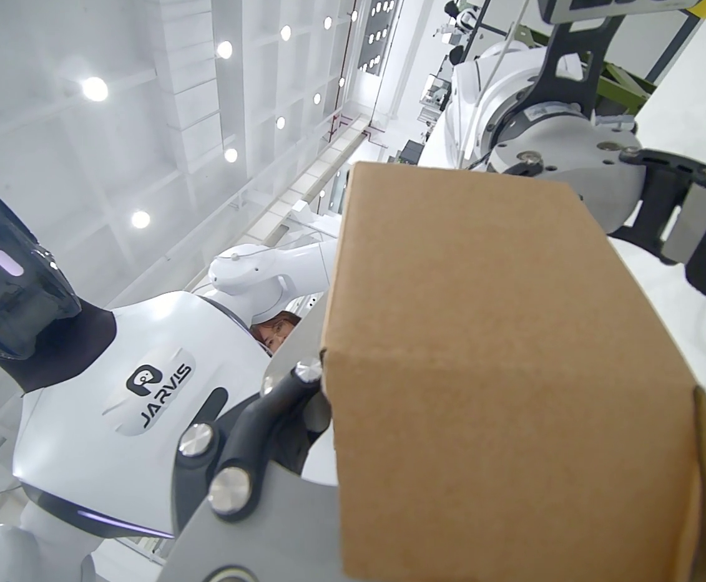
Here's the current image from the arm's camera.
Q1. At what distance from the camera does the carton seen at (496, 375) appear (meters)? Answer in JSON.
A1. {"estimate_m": 0.055}

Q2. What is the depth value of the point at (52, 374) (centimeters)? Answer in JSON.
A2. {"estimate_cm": 32.0}

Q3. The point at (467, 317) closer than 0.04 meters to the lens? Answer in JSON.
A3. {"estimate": false}

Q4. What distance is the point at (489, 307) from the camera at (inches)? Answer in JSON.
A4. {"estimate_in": 2.6}

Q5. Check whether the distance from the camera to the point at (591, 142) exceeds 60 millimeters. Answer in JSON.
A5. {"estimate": true}

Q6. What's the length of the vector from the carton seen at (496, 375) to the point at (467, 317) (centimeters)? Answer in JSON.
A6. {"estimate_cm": 1.3}

